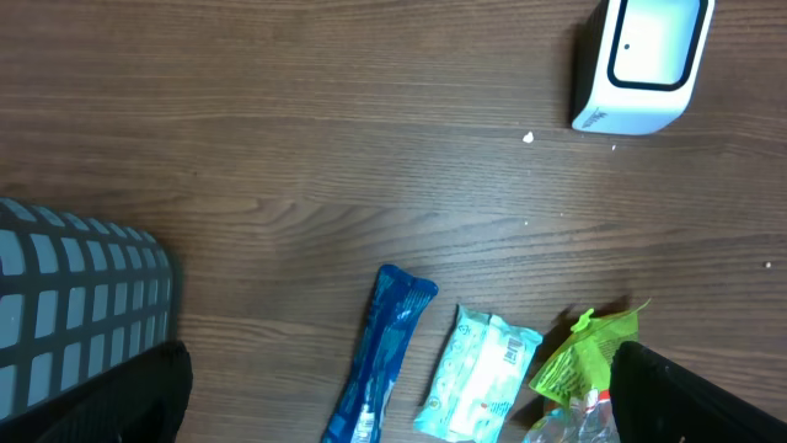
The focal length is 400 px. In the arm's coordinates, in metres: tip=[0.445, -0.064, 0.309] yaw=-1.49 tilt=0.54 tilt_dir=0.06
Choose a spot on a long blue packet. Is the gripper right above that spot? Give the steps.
Long blue packet: at (406, 293)
Where the gripper would land: (389, 283)
Error right in the image ≈ 0.015 m
Error up in the image ≈ -0.008 m
Image right, in the arm's axes = (cos(yaw), sin(yaw)) = (cos(-1.49), sin(-1.49)) = (0.081, -0.997)
Image up, in the arm's axes = (-sin(yaw), cos(yaw)) = (0.997, 0.081)
Move = error right * image right + error up * image up = 0.015 * (0.081, -0.997) + (-0.008) * (0.997, 0.081) = (-0.007, -0.016) m
New position = tip + move = (0.445, -0.064) + (-0.007, -0.016) = (0.438, -0.080) m
Distance to move = sqrt((-0.007)^2 + (-0.016)^2) = 0.017 m
Lined up (within 0.02 m)? 0.017 < 0.02, so yes
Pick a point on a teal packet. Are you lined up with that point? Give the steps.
Teal packet: at (490, 350)
Where the gripper would land: (389, 283)
Error right in the image ≈ 0.093 m
Error up in the image ≈ -0.061 m
Image right, in the arm's axes = (cos(yaw), sin(yaw)) = (cos(-1.49), sin(-1.49)) = (0.081, -0.997)
Image up, in the arm's axes = (-sin(yaw), cos(yaw)) = (0.997, 0.081)
Move = error right * image right + error up * image up = 0.093 * (0.081, -0.997) + (-0.061) * (0.997, 0.081) = (-0.053, -0.098) m
New position = tip + move = (0.445, -0.064) + (-0.053, -0.098) = (0.392, -0.162) m
Distance to move = sqrt((-0.053)^2 + (-0.098)^2) = 0.111 m
Lined up (within 0.02 m)? 0.111 >= 0.02, so no
